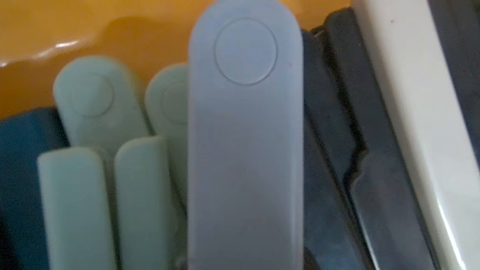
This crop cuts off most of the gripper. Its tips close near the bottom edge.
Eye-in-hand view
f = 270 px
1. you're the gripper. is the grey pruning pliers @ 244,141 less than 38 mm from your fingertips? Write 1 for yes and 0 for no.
0
